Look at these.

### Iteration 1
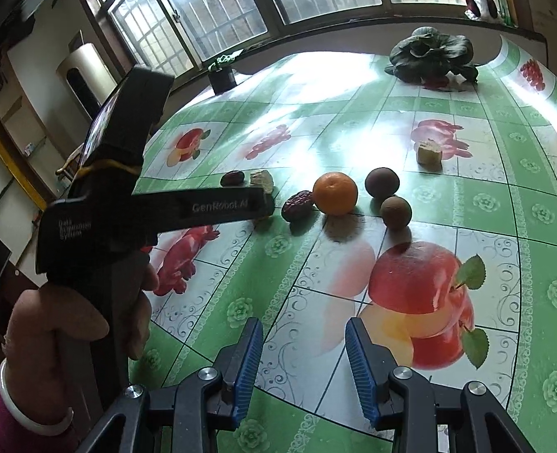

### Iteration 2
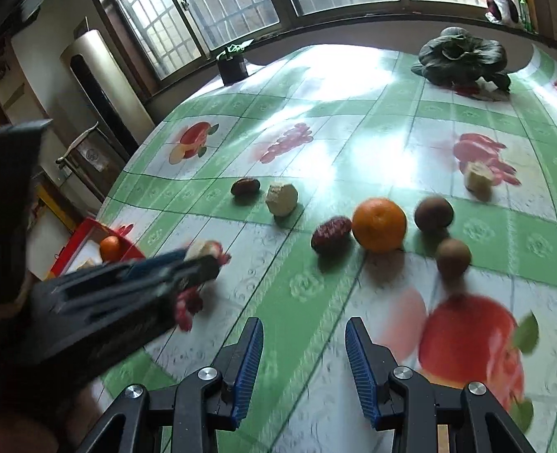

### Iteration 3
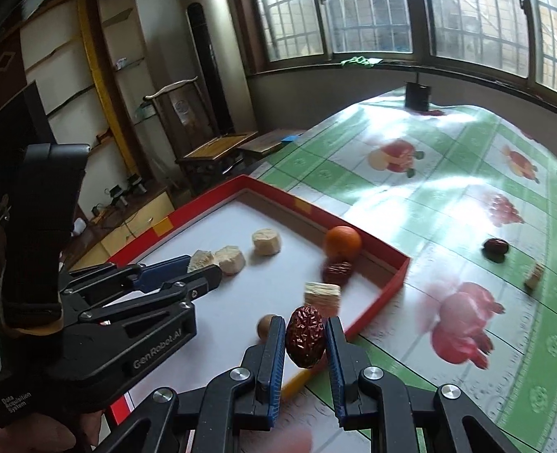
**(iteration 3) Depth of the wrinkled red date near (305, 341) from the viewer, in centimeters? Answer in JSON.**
{"result_cm": 10.3}

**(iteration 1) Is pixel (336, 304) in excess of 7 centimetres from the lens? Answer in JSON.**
{"result": true}


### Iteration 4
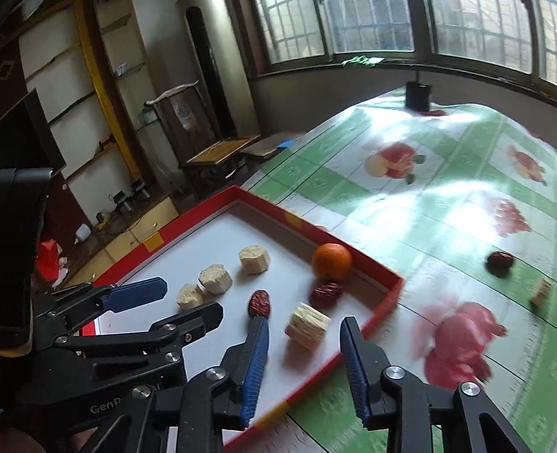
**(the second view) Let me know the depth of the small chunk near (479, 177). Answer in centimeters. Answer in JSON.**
{"result_cm": 14.1}

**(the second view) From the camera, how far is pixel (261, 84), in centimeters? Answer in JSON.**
{"result_cm": 41.3}

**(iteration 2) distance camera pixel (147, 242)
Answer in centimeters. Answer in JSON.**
{"result_cm": 27.1}

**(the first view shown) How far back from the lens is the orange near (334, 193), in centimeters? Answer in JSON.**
{"result_cm": 17.4}

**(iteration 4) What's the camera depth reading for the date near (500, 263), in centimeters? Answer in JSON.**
{"result_cm": 17.3}

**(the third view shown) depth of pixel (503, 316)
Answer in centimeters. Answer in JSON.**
{"result_cm": 14.6}

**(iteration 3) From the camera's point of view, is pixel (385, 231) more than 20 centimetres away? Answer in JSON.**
{"result": true}

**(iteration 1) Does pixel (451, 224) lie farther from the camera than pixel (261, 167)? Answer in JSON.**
{"result": false}

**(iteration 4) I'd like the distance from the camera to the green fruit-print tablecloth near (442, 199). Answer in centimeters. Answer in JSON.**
{"result_cm": 27.9}

